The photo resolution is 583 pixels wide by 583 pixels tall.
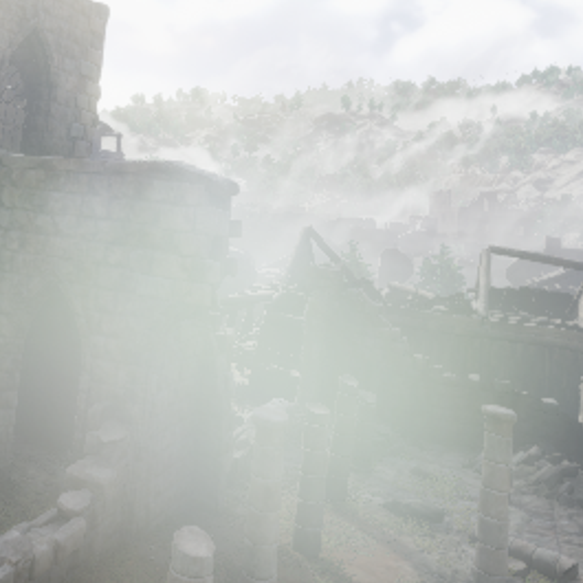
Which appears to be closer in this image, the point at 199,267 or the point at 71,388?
the point at 199,267

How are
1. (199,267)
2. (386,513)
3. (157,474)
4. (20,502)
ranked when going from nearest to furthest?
(199,267) < (20,502) < (157,474) < (386,513)

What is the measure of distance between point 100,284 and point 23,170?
2878 millimetres

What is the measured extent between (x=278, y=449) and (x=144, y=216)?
4504 mm

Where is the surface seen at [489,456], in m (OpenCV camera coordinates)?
(3.57, 2.89, 14.71)

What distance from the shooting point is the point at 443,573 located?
16987mm

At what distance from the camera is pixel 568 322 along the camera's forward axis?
3642 centimetres

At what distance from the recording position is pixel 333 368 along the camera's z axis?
28.0 metres

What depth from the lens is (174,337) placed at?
1409 cm

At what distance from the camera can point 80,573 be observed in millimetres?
11633

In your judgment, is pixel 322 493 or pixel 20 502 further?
pixel 322 493

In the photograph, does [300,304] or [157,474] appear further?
[300,304]

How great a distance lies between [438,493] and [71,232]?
44.9 ft

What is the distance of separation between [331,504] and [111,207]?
1026 centimetres

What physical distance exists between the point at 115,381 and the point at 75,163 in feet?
13.3

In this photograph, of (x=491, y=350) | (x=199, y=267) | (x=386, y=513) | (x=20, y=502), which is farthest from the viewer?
(x=491, y=350)

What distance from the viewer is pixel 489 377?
1299 inches

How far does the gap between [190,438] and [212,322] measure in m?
2.45

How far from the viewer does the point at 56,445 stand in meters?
17.1

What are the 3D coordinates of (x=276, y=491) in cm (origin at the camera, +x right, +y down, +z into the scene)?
(-35, 308, 1227)

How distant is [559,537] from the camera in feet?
65.9

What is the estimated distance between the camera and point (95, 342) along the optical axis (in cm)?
1291

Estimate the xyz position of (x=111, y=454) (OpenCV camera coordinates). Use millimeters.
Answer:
(-3162, 2680, 12515)
